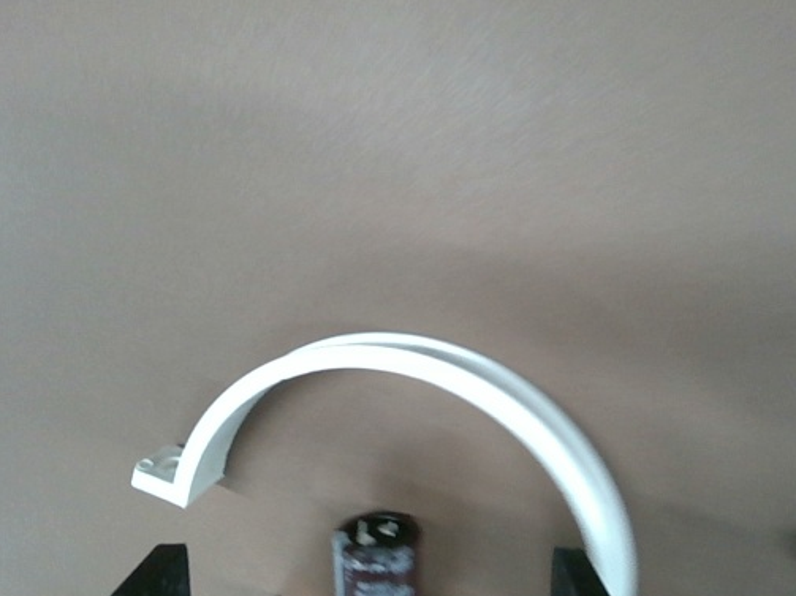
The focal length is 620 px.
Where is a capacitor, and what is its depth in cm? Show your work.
Pixel: (380, 587)
Edges: (334, 592), (416, 592)
Span in the image = 416 - 334 = 82 px
True span ~ 2.8 cm
Depth = focal length * true span / span in the image = 620 * 2.8 / 82 = 21.2 cm
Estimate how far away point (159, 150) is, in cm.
22.2
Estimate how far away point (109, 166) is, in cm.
23.0
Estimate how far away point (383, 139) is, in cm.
19.4
